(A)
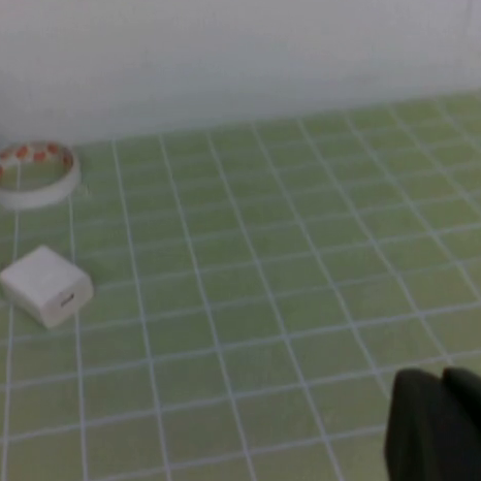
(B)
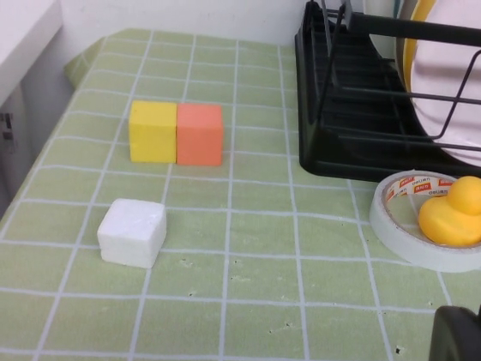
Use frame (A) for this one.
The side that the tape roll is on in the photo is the left.
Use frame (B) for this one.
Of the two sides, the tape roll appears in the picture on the right.
